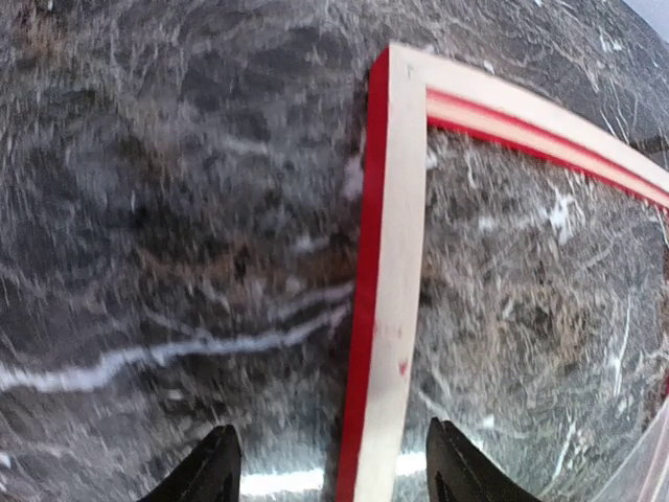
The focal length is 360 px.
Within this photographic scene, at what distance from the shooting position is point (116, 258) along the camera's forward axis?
0.110m

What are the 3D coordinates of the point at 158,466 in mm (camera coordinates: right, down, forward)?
(-64, 82, 110)

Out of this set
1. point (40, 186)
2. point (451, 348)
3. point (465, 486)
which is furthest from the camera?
point (451, 348)

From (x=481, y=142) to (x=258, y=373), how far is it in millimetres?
135

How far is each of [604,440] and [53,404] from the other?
12.60 inches

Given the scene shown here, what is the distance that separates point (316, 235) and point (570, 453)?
0.209 m

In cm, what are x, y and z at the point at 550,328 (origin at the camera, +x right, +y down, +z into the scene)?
(11.5, 3.9, 15.7)

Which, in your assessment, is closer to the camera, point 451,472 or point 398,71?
point 451,472

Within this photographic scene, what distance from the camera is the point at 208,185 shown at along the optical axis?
0.118 meters

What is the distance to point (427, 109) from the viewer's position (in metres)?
0.129

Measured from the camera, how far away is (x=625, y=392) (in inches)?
7.14

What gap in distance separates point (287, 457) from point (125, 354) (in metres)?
0.072

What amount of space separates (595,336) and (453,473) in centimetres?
17.0

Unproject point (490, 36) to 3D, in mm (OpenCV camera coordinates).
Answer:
(88, -115, 153)

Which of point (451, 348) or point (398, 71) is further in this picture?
point (451, 348)

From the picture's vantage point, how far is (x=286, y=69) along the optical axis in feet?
0.413

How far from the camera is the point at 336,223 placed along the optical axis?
129mm

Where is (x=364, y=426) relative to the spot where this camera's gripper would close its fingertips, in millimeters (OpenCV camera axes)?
(11, 4, 18)

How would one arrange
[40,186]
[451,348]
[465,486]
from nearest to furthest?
[465,486]
[40,186]
[451,348]

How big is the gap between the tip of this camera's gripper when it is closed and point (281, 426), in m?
0.037

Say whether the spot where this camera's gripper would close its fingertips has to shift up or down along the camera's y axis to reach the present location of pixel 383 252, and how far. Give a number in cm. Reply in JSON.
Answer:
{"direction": "up", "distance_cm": 5.4}

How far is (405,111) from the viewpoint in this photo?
0.116m

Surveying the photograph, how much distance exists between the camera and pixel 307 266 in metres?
0.127

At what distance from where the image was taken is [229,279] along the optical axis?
0.120 meters

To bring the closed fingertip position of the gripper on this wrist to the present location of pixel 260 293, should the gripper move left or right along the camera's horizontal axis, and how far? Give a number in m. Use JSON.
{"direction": "left", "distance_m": 0.025}

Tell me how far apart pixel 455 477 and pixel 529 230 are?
0.129 meters
